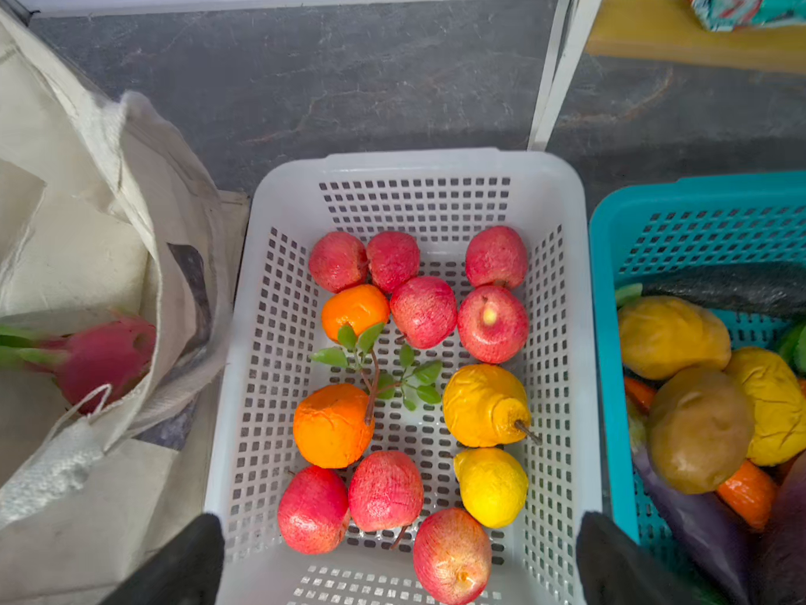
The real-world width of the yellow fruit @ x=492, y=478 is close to 0.052 m.
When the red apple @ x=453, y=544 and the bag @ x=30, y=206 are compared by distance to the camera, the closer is the red apple.
